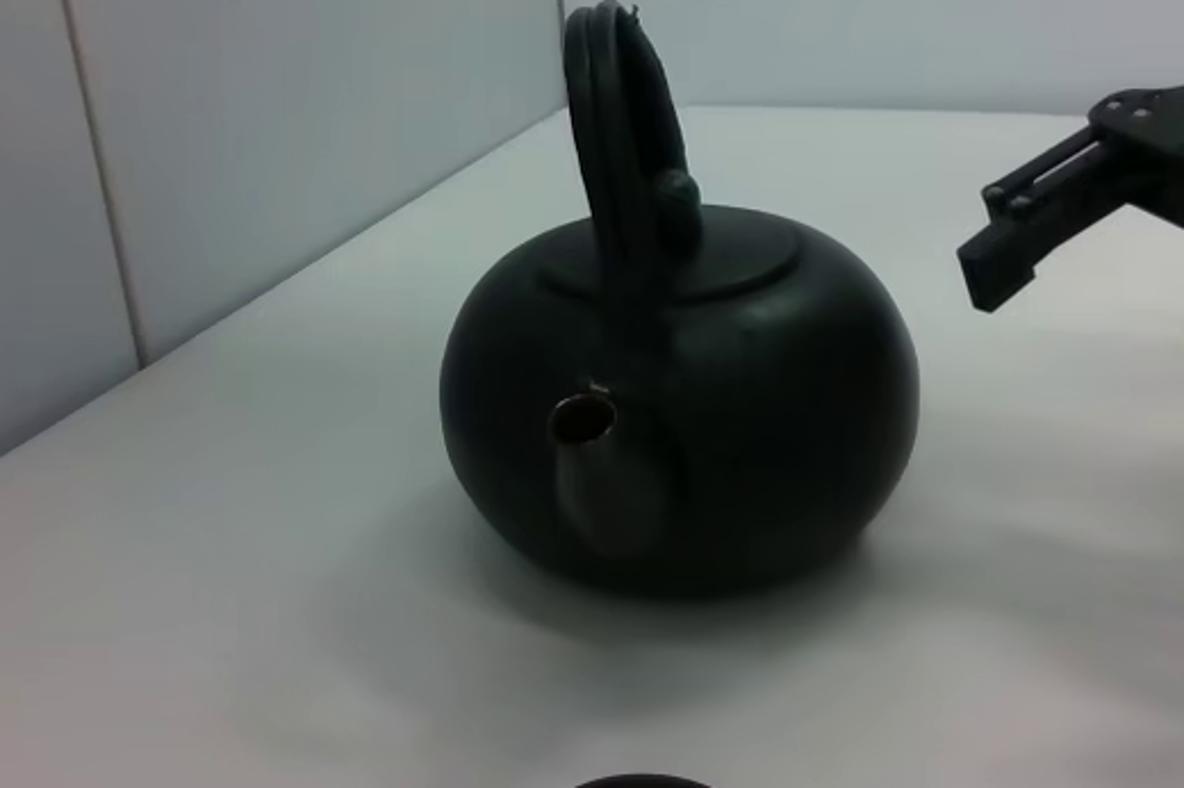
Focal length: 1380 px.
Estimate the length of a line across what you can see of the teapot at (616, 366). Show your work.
Real span ≈ 11.5 cm
Edges: (472, 498), (780, 217)
Span in the image = √((780 - 472)² + (498 - 217)²) = 417 px
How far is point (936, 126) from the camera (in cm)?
74.8
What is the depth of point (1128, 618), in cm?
35.3
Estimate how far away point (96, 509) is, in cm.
46.6
